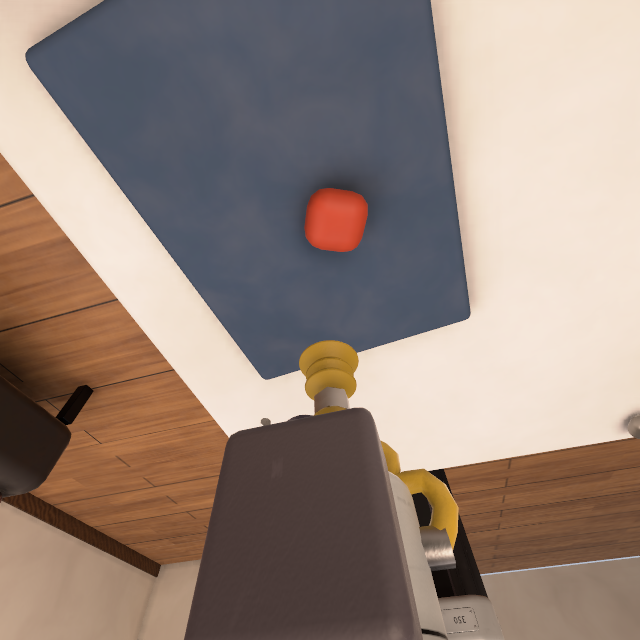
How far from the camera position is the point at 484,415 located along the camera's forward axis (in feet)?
1.495

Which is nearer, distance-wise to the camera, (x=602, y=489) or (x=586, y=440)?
(x=586, y=440)

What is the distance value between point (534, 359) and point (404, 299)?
20.8cm

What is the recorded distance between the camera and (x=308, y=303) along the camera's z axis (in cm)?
30.7

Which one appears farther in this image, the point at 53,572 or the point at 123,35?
the point at 53,572

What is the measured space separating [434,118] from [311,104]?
0.084 meters

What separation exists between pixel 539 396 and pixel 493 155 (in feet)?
1.105

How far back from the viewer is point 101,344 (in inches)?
51.81

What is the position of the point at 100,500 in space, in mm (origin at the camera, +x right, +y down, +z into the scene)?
(-1465, 1205, 2139)

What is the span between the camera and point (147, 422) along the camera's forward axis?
1.642 metres

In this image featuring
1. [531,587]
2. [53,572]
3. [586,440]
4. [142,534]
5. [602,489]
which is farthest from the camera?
[531,587]

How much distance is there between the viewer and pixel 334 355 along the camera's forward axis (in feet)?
0.414

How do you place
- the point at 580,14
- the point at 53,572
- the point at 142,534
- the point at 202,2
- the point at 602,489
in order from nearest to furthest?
the point at 202,2, the point at 580,14, the point at 53,572, the point at 602,489, the point at 142,534

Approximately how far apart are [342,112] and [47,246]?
124.3 cm

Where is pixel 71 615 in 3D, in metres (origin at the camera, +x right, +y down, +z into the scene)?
(-1.654, 1.967, 2.133)

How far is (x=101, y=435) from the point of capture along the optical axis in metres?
1.697

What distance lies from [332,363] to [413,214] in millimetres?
183

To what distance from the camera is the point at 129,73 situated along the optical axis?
0.650 feet

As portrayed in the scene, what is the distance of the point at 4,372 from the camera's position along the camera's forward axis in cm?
139.5

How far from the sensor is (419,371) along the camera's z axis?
39.6 centimetres

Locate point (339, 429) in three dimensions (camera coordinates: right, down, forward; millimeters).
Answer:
(4, 21, 61)

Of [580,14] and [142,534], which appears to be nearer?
[580,14]

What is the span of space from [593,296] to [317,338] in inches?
11.48
